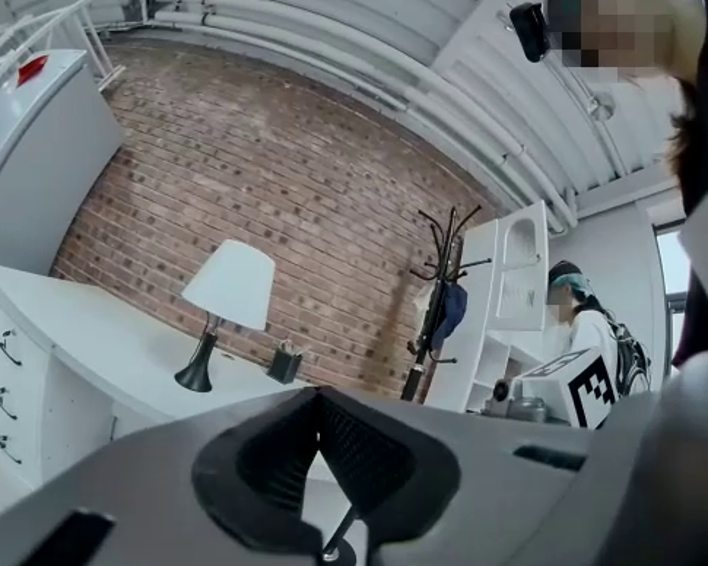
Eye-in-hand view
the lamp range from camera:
40.8 cm.
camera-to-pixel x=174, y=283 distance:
78.7 cm.
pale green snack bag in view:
No.
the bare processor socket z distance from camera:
No bare processor socket visible.
